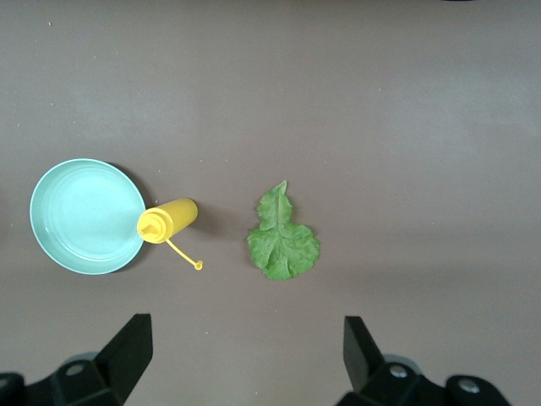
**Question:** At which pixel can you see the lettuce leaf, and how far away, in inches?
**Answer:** (283, 237), 22 inches

